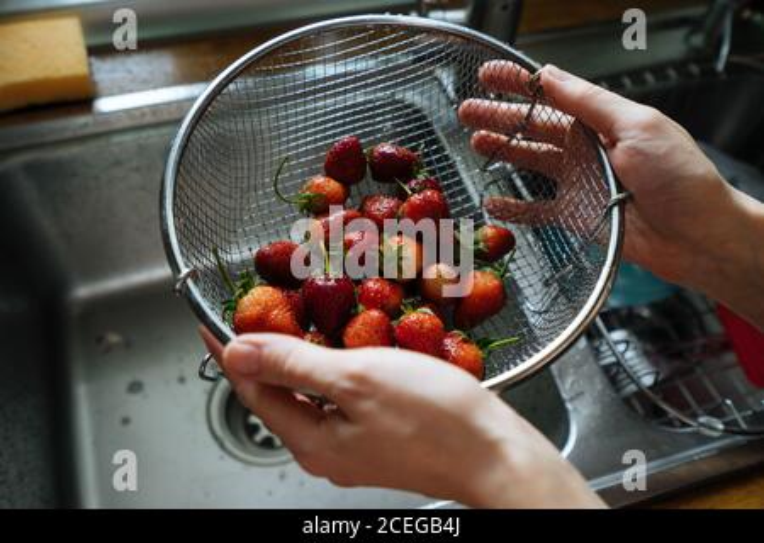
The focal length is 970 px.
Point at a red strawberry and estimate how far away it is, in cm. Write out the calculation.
Location: (316, 194)
Edges: (277, 195), (348, 192)
Apparent size = √((348 − 277)² + (195 − 192)²) = 71 px
Physical size ≈ 4.0 cm
Distance = focal length × physical size / apparent size = 970 × 4.0 / 71 = 54.6 cm
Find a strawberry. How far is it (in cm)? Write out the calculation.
Location: (471, 352)
Edges: (442, 350), (515, 341)
Apparent size = √((515 − 442)² + (350 − 341)²) = 74 px
Physical size ≈ 3.6 cm
Distance = focal length × physical size / apparent size = 970 × 3.6 / 74 = 47.2 cm
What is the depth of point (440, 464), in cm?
42.2
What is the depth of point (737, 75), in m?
0.683
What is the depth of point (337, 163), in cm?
54.4
